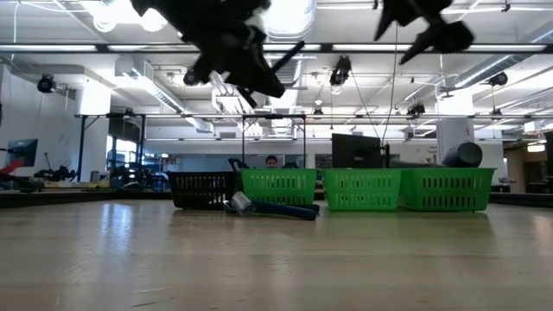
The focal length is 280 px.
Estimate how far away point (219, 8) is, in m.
0.334
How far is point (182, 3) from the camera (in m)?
0.334
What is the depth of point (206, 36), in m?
0.286
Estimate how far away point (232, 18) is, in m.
0.339
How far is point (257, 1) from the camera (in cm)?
32.4
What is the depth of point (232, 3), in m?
0.329
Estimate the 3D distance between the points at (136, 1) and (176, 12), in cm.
4.9
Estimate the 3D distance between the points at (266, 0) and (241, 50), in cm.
6.3
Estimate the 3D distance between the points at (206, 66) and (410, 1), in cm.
33.5
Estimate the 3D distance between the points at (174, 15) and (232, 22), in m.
0.072
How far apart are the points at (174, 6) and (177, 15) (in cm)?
0.9
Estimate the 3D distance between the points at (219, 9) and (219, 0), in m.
0.012
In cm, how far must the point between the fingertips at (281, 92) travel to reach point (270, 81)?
2.4
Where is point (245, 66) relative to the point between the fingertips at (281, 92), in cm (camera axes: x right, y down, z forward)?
-4.6, -2.8, -2.5
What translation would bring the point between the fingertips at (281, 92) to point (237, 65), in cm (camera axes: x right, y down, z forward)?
-5.5, -2.3, -4.5
